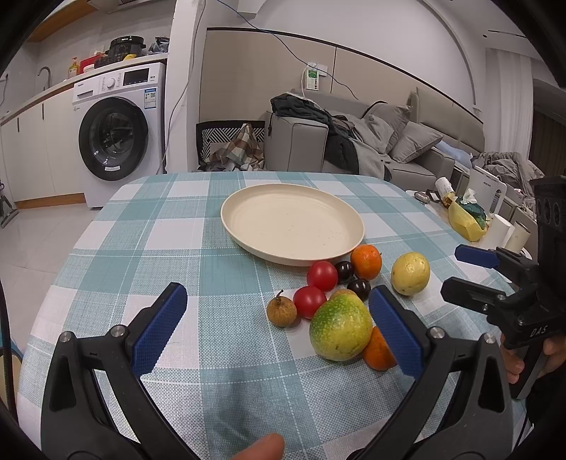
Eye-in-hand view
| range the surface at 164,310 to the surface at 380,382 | 0.168 meters |
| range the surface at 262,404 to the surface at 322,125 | 1.050 meters |
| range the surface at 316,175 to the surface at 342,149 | 0.621 meters |
